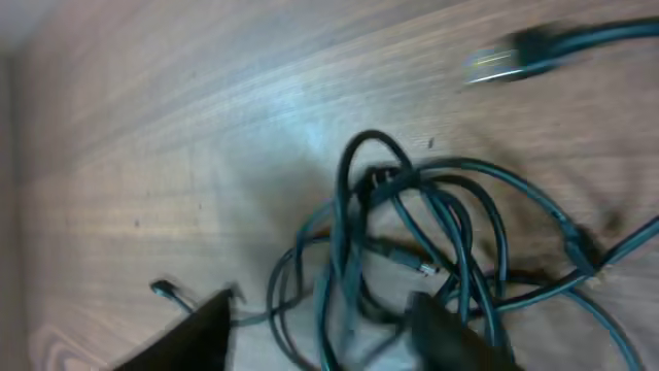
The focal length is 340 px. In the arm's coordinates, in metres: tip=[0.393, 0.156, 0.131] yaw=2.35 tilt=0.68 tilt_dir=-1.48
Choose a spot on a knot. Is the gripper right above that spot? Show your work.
Knot: pixel (413, 227)
Where the gripper would land: (444, 236)
Error right in the picture: about -0.019 m
Error up in the picture: about 0.005 m
Picture right, in the arm's axes = (cos(yaw), sin(yaw)) = (cos(2.35), sin(2.35)) = (-0.703, 0.711)
Picture up, in the arm's axes = (-sin(yaw), cos(yaw)) = (-0.711, -0.703)
Move = error right * picture right + error up * picture up = -0.019 * (-0.703, 0.711) + 0.005 * (-0.711, -0.703) = (0.010, -0.017) m
Target = tip + move = (0.393, 0.156) + (0.010, -0.017) = (0.403, 0.139) m
Length of the move = sqrt(0.010^2 + (-0.017)^2) = 0.01972 m
Lined up (within 0.02 m)? 0.01972 < 0.02, so yes
